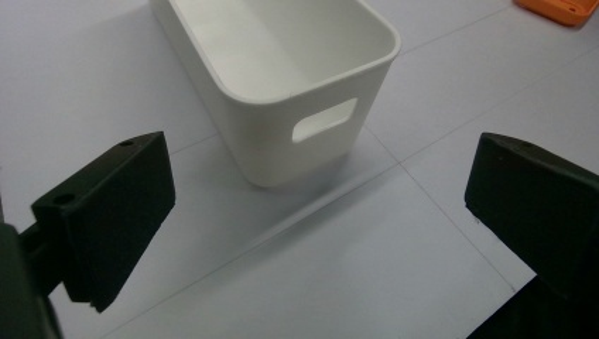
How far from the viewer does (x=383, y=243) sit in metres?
0.19

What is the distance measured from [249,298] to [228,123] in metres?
0.10

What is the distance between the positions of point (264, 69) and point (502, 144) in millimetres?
222

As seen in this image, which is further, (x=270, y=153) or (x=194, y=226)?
(x=194, y=226)

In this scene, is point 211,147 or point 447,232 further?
point 211,147

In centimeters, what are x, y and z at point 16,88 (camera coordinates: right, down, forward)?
(-23.0, -6.6, 24.7)

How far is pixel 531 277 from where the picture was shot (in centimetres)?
18.8

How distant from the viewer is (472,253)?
194 mm

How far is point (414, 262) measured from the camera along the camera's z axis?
0.19 meters

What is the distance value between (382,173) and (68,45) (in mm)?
300

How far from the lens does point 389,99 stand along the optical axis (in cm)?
26.0

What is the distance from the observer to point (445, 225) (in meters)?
0.20

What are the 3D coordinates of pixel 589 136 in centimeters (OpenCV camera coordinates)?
(24.0, -2.7, 25.0)

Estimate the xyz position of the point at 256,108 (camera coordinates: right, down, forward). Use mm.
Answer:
(-18, -26, 129)

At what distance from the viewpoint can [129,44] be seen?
282 millimetres

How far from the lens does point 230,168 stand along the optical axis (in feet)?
0.72

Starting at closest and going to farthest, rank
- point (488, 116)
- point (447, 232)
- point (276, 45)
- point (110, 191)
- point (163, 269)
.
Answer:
point (110, 191), point (163, 269), point (447, 232), point (488, 116), point (276, 45)

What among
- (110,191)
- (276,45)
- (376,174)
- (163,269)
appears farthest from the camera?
(276,45)

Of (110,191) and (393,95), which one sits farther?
(393,95)

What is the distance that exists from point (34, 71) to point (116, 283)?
288mm

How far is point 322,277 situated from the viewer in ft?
0.60

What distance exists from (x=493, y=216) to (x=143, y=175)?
94mm

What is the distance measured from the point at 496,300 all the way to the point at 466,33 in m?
0.26
